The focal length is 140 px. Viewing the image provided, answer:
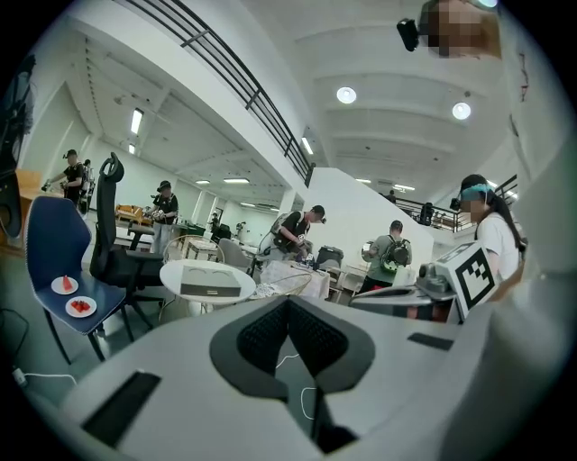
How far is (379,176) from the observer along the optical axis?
6721mm

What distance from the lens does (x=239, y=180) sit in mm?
3911

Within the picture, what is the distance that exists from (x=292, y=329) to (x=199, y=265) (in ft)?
2.815

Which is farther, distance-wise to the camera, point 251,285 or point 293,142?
point 293,142

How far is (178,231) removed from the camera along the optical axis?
11.335 feet

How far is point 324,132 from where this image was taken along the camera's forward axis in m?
4.696

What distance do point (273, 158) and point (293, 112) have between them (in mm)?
2145

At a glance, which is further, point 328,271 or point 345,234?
point 345,234

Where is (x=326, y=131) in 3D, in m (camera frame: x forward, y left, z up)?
(4.836, -1.613, 4.124)

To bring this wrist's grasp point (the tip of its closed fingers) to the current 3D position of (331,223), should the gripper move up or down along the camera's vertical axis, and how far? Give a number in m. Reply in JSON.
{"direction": "up", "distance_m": 0.223}

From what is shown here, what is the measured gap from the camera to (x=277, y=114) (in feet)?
8.442

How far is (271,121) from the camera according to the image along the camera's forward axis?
2.642 meters

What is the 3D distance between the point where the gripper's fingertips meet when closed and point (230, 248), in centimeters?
141.3

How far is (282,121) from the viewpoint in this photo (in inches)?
109.05

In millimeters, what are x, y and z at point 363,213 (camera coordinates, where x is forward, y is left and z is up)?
(3548, -2139, 447)

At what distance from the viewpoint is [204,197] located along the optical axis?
5795 millimetres

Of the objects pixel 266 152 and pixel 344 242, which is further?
pixel 344 242

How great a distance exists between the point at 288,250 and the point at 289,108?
13.130 ft

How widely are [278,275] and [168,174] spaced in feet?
21.831

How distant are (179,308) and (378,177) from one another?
937.5 cm

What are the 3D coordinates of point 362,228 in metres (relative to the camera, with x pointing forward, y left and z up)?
(3.468, -2.055, 0.037)

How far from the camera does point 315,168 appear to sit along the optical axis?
4547 mm

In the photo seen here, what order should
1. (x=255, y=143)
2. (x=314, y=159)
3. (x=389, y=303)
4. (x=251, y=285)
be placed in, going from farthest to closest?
(x=314, y=159) > (x=255, y=143) > (x=251, y=285) > (x=389, y=303)

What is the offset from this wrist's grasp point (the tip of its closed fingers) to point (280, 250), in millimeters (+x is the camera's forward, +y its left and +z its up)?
(1702, 106, -233)

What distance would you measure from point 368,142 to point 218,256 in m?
6.866

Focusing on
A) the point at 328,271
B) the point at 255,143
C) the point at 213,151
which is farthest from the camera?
the point at 213,151

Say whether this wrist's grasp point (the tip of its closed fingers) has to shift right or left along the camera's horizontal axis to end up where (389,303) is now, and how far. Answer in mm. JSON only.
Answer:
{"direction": "right", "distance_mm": 112}
